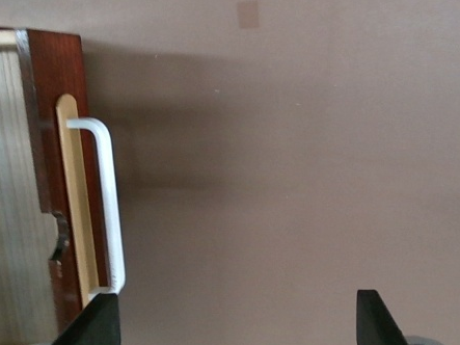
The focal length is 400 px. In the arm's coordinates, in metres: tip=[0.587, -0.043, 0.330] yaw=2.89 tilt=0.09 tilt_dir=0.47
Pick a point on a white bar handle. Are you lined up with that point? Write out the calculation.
White bar handle: at (91, 125)
Going straight down, the gripper lands at: (271, 130)
Error right in the picture ≈ -0.146 m
Error up in the picture ≈ 0.032 m
Picture right, in the arm's axes = (cos(yaw), sin(yaw)) = (cos(2.89), sin(2.89)) = (-0.969, 0.249)
Picture up, in the arm's axes = (-sin(yaw), cos(yaw)) = (-0.249, -0.969)
Move = error right × picture right + error up × picture up = -0.146 × (-0.969, 0.249) + 0.032 × (-0.249, -0.969) = (0.134, -0.067) m
Target = tip + move = (0.587, -0.043) + (0.134, -0.067) = (0.721, -0.110) m
Length of the move = √(0.134² + (-0.067)²) = 0.150 m
Lined up (within 0.02 m)? 0.150 ≥ 0.02, so no
